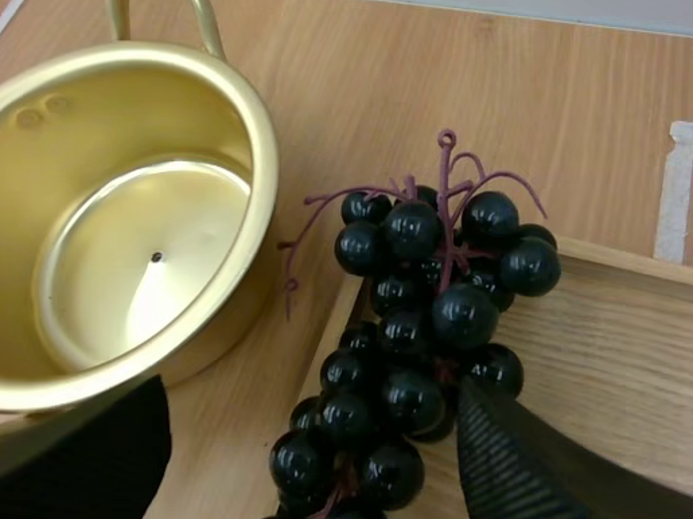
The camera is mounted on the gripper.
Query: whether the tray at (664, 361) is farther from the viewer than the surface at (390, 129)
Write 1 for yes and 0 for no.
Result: 0
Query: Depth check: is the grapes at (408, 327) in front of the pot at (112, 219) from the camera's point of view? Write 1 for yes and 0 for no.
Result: 1
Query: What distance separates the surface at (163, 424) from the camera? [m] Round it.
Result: The range from the camera to the surface at (163, 424) is 0.12 m.
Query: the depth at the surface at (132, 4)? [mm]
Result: The surface at (132, 4) appears at a camera distance of 362 mm.
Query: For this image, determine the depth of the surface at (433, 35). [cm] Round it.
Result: The camera is separated from the surface at (433, 35) by 30 cm.
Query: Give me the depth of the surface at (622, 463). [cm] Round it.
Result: Along the camera's viewing axis, the surface at (622, 463) is 19 cm out.
